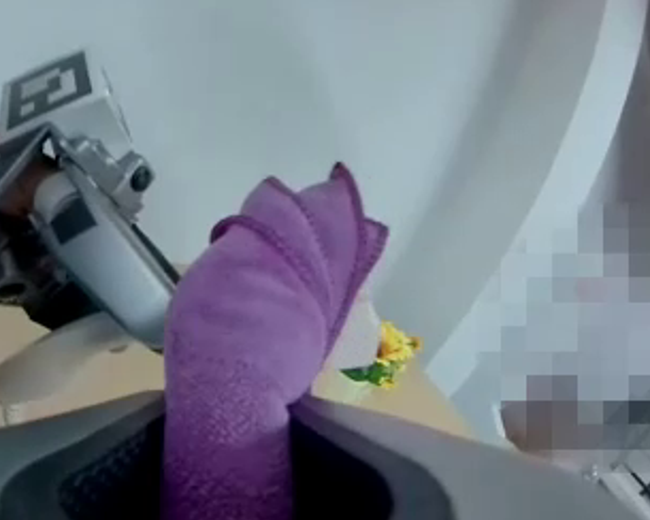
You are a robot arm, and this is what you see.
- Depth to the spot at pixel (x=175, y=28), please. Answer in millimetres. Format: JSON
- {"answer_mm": 494}
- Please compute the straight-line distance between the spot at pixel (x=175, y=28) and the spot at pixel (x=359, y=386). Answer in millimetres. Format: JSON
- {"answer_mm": 762}
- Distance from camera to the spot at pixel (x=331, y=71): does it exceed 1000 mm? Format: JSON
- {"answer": false}
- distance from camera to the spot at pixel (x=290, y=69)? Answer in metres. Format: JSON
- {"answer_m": 0.66}
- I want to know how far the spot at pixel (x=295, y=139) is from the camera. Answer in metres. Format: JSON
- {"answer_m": 0.76}
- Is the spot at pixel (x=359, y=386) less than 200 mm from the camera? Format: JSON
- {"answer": false}
